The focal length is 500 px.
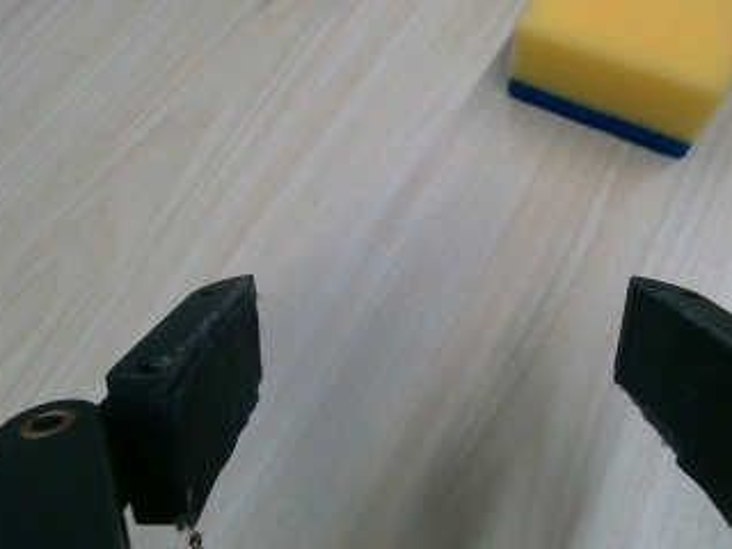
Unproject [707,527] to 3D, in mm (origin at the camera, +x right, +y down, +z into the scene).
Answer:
(93, 68, 128)

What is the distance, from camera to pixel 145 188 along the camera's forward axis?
8.10 inches

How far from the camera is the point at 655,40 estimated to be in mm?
147

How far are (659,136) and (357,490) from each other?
0.152 meters

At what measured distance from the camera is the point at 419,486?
146 mm

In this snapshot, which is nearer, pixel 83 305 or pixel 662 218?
pixel 662 218

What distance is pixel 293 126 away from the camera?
0.670ft

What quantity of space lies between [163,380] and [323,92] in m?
0.168

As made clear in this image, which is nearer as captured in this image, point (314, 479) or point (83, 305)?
point (314, 479)

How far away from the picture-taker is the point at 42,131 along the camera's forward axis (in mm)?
229

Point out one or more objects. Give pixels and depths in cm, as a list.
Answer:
- sponge (643, 58): 14.6 cm

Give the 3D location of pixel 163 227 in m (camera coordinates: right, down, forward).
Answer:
(-0.078, -0.018, 0.197)

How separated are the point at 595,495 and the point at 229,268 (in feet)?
0.459

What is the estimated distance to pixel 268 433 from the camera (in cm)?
16.0

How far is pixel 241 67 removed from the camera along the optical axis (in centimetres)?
22.2

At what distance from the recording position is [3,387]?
0.183 metres

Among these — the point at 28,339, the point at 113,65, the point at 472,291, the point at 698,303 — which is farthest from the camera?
the point at 113,65

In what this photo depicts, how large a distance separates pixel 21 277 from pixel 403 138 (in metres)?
0.158
